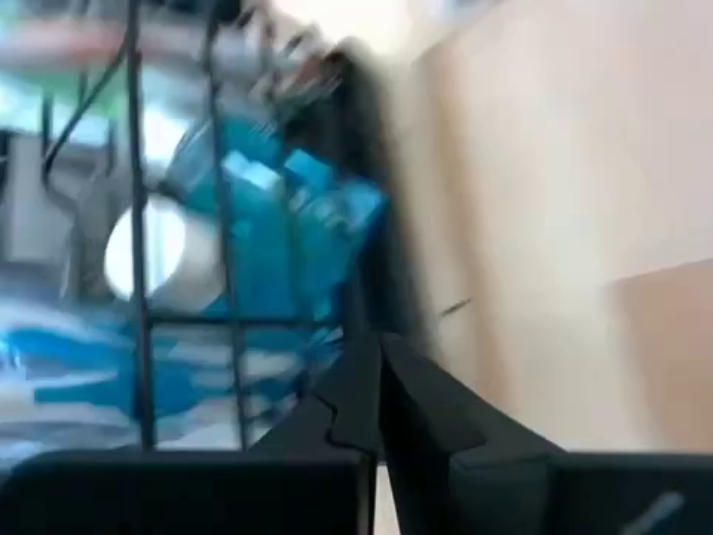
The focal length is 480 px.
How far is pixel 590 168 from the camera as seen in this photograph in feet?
0.45

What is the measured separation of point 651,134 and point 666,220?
23mm

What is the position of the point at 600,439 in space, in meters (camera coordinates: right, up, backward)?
(0.064, -0.045, -0.128)

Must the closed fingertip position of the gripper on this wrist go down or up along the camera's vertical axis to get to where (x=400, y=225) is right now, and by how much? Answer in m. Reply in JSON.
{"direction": "up", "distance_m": 0.034}

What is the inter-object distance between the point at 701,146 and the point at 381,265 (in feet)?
0.31

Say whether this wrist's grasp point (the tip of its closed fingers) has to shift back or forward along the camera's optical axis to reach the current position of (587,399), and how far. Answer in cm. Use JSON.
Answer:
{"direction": "forward", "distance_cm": 2.2}

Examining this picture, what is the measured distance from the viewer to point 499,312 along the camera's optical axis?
0.15 metres

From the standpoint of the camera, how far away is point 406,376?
0.267 ft

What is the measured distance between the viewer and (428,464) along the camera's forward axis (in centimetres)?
6.7

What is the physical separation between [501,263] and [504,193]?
0.86 inches

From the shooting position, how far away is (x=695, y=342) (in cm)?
11.7

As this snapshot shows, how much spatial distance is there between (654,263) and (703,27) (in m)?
0.06

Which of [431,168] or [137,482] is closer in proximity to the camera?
[137,482]

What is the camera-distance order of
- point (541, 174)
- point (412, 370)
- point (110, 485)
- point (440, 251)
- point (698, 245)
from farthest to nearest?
point (440, 251) > point (541, 174) > point (698, 245) > point (412, 370) > point (110, 485)

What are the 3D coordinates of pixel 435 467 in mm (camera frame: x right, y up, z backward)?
(10, -26, -64)

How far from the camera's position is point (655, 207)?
0.12 metres

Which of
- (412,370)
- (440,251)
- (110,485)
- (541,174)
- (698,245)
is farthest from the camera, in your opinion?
(440,251)

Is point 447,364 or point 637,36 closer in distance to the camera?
point 637,36

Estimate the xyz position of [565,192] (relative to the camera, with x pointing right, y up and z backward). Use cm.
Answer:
(5.9, 2.1, -14.0)

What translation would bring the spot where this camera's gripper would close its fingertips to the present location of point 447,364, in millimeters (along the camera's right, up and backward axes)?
(25, -13, -51)

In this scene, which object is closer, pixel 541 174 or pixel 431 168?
pixel 541 174

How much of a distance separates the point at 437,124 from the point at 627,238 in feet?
0.24

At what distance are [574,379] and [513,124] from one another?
0.257 ft

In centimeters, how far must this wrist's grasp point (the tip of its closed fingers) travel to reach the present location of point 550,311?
5.9

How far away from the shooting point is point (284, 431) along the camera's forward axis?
0.06 metres

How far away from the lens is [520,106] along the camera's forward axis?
15.1cm

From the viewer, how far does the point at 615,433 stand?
0.414ft
